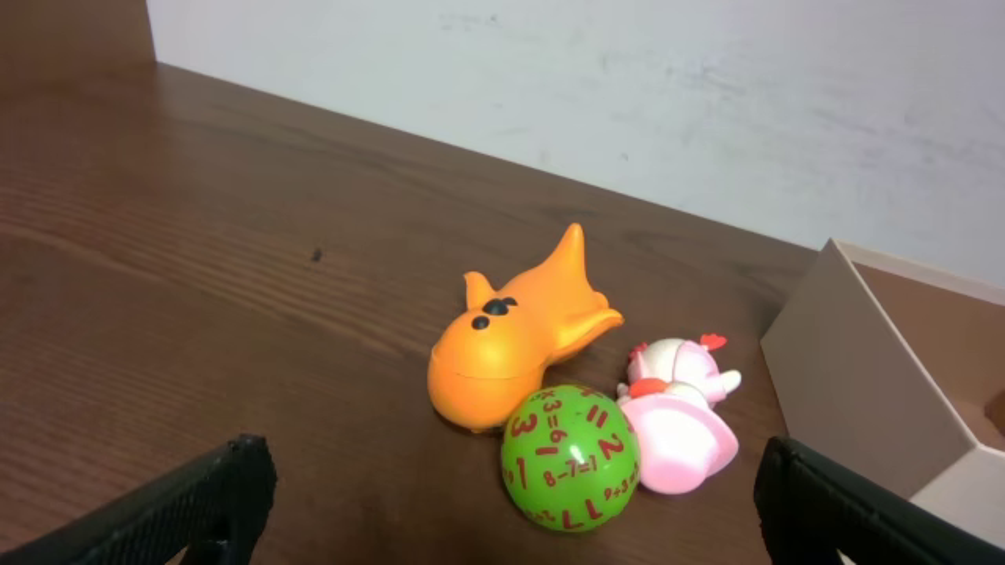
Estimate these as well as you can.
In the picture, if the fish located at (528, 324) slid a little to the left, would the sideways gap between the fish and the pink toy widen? yes
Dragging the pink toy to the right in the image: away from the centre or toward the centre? away from the centre
